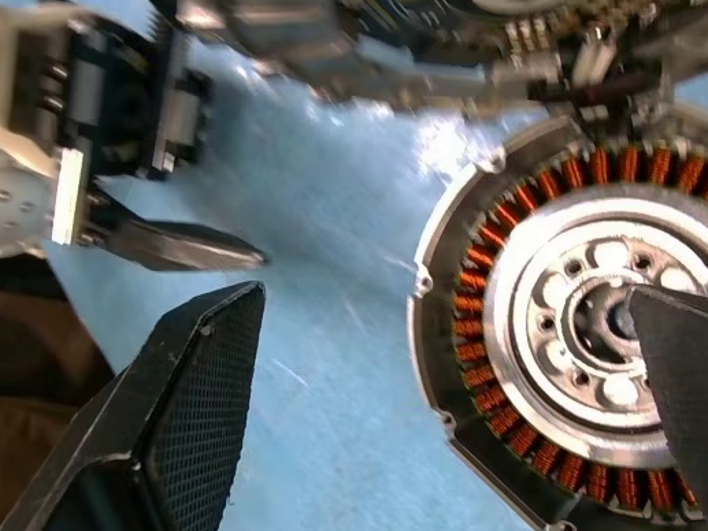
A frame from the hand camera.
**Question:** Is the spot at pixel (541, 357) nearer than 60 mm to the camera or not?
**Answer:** no

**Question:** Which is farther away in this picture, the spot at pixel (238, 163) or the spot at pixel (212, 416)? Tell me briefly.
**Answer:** It would be the spot at pixel (238, 163).

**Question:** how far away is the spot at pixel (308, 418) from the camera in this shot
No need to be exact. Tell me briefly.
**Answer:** About 211 mm from the camera.

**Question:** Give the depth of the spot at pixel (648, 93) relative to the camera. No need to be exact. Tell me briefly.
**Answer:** It's roughly 100 mm from the lens.

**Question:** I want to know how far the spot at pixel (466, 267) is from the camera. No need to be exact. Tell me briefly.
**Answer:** The camera is 143 mm from the spot at pixel (466, 267).

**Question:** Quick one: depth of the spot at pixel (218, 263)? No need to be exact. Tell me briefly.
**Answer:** 172 mm from the camera.

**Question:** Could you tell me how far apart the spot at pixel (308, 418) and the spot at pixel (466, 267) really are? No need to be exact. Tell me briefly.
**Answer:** My estimate is 101 mm.

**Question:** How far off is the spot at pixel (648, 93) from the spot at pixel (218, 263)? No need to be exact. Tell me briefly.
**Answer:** Best guess: 126 mm.

